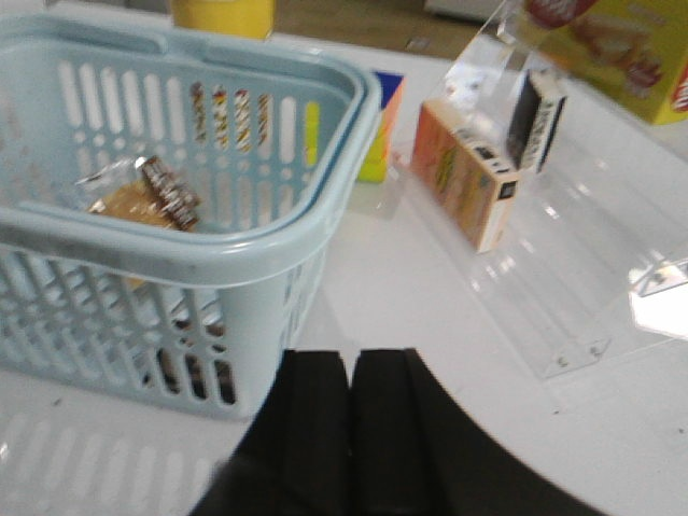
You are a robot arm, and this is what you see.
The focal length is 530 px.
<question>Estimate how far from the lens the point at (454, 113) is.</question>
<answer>54.3 centimetres</answer>
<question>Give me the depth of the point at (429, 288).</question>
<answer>48.1 centimetres</answer>
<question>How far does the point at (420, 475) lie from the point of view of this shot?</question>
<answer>7.8 centimetres</answer>
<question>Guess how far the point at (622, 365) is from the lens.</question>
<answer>42.7 centimetres</answer>
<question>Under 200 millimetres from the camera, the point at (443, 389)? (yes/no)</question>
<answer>Yes</answer>
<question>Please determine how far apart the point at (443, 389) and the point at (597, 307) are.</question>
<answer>43.1 centimetres</answer>
